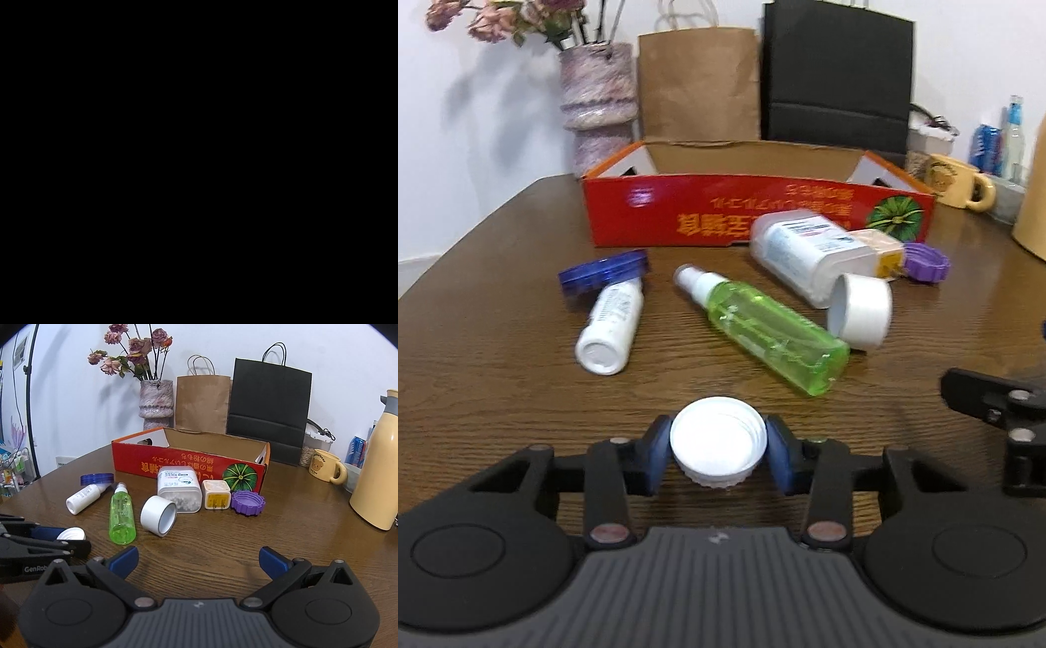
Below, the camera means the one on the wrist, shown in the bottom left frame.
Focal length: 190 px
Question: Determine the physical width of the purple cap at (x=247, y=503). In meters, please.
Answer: 0.052 meters.

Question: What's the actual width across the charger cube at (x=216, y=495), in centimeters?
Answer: 4.1 centimeters.

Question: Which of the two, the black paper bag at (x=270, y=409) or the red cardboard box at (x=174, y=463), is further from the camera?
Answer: The black paper bag.

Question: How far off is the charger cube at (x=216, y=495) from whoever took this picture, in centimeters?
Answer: 27.2 centimeters.

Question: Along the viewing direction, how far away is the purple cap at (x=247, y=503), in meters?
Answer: 0.273 meters.

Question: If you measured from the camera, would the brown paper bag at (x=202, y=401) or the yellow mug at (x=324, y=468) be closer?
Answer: The yellow mug.

